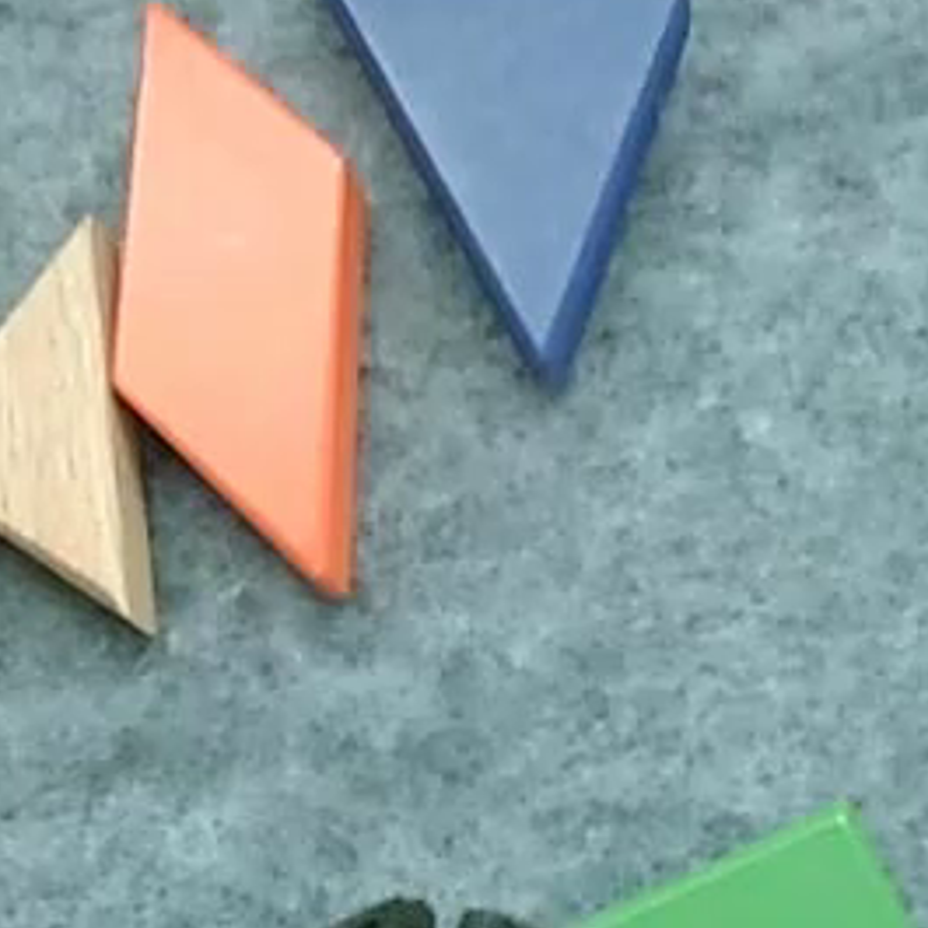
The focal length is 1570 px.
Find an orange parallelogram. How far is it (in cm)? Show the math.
Pixel: (239, 281)
Endpoints: (122, 296), (360, 305)
Size in pixels = sqrt((360 - 122)**2 + (305 - 296)**2) = 238 px
Real size ~ 2.6 cm
Distance from the camera = focal length * real size / size in pixels = 1570 * 2.6 / 238 = 17.2 cm
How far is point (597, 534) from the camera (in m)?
0.163
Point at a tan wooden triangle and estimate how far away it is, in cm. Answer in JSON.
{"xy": [43, 439], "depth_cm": 16.5}
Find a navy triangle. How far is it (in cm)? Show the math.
Pixel: (516, 89)
Endpoints: (419, 161), (688, 12)
Size in pixels = sqrt((688 - 419)**2 + (161 - 12)**2) = 308 px
Real size ~ 3.3 cm
Distance from the camera = focal length * real size / size in pixels = 1570 * 3.3 / 308 = 16.8 cm
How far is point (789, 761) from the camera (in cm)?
15.3
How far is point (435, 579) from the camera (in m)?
0.164
